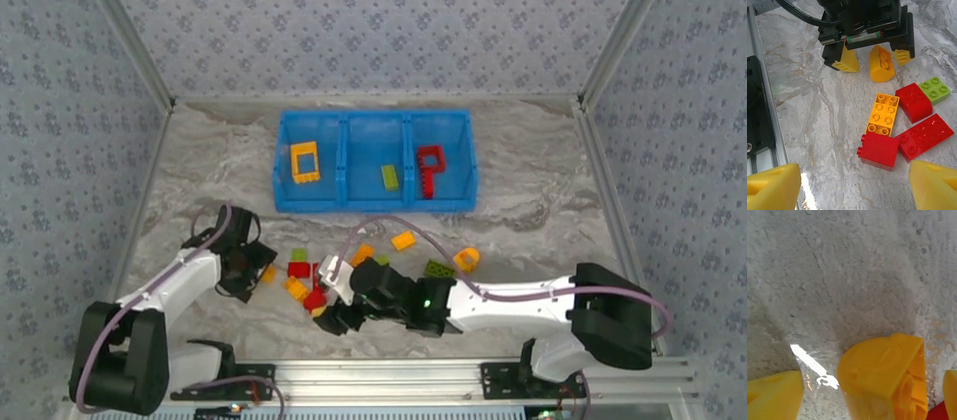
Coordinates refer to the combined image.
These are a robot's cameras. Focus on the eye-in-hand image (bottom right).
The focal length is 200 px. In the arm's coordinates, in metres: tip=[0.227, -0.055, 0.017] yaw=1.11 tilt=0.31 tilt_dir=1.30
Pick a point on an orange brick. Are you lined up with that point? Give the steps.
Orange brick: pixel (882, 371)
Spot straight below the gripper: (872, 380)
Offset right in the image ≈ -0.002 m
Offset up in the image ≈ 0.019 m
Image right, in the arm's axes = (cos(yaw), sin(yaw)) = (cos(1.11), sin(1.11)) = (0.445, 0.896)
Image up, in the arm's axes = (-sin(yaw), cos(yaw)) = (-0.896, 0.445)
Move = offset right × image right + offset up × image up = -0.002 × (0.445, 0.896) + 0.019 × (-0.896, 0.445) = (-0.018, 0.007) m
Goal = tip + move = (0.227, -0.055) + (-0.018, 0.007) = (0.209, -0.048) m
Distance to move = √((-0.018)² + 0.007²) = 0.019 m
Lined up (within 0.02 m)? 0.019 < 0.02, so yes
